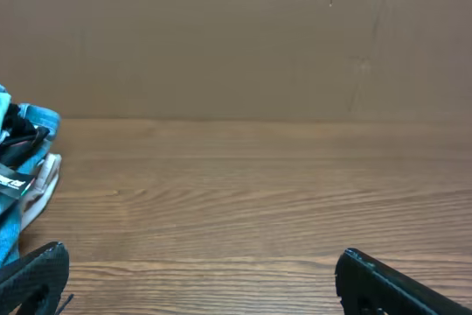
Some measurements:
[request] how far away is the cloth at x=33, y=201 from the camera in this shot
Answer in m. Tell me briefly.
[reply] I'd estimate 0.343 metres.
[request] How far sideways must you move the gripper to be aligned with the cloth at x=33, y=201, in m? Tell me briefly.
[reply] Estimate: 0.207 metres left.
